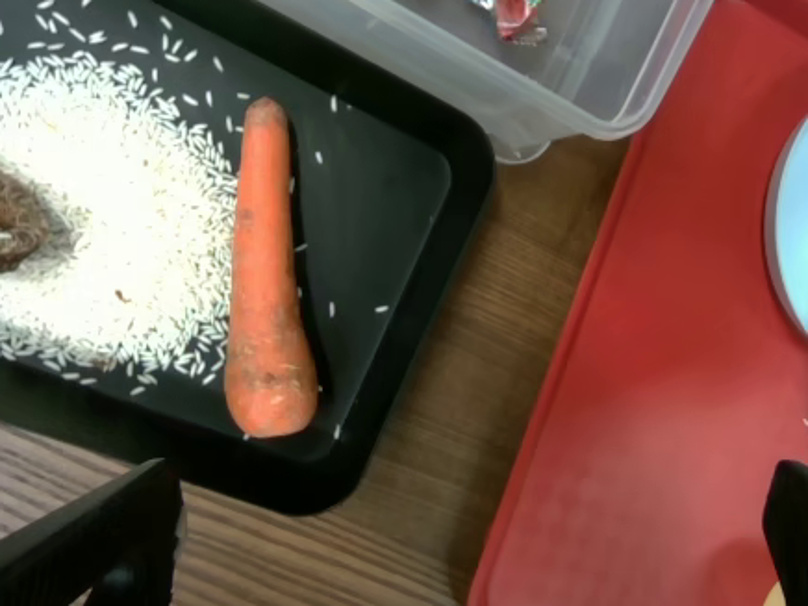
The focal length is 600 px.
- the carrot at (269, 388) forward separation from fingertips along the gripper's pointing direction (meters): 0.130
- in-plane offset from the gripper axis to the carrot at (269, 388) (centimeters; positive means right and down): [-8.5, 7.6]
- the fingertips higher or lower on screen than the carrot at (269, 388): lower
